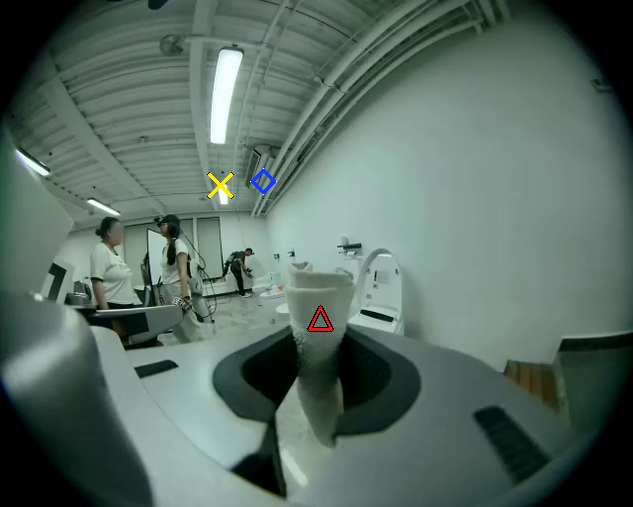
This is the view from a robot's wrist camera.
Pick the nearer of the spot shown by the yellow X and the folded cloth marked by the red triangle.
The folded cloth marked by the red triangle
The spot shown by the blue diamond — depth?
9.7 feet
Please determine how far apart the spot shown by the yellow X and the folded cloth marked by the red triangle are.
11.2 feet
